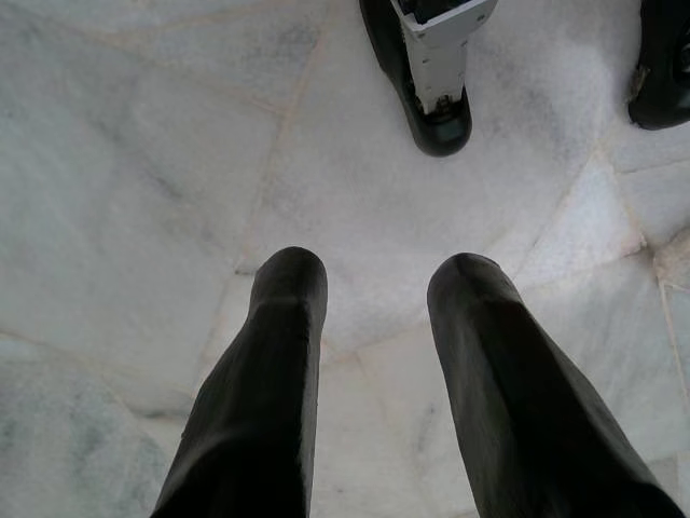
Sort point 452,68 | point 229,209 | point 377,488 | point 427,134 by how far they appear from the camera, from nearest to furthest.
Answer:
point 452,68
point 427,134
point 229,209
point 377,488

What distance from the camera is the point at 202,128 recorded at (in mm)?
465

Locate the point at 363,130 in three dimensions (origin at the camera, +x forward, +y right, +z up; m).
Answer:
(0.467, 0.016, 0.148)

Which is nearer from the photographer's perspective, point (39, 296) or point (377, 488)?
point (39, 296)

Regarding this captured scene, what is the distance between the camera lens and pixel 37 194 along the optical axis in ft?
1.627

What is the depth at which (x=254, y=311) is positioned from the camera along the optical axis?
0.074 m

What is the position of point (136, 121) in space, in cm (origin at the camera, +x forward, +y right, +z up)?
(46.5, -23.1, 15.9)

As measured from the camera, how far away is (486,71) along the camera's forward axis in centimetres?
44.9

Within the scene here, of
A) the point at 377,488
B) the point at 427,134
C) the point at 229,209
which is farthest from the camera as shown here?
the point at 377,488

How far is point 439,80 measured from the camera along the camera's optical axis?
0.349 meters

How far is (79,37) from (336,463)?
1.958 ft

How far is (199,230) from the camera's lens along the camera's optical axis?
1.662 feet

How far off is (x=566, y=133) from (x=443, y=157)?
0.135 m

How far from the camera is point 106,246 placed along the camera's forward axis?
20.29 inches

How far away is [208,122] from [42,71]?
179mm

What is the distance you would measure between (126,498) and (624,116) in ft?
2.687

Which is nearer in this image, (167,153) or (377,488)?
(167,153)

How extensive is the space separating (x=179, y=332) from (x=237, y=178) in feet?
0.700

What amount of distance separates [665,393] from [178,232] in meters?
0.653

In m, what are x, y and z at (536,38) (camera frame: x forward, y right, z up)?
(0.438, 0.192, 0.235)

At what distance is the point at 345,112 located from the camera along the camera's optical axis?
1.511ft

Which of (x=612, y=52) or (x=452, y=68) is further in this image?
(x=612, y=52)

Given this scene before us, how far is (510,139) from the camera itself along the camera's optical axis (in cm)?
47.2
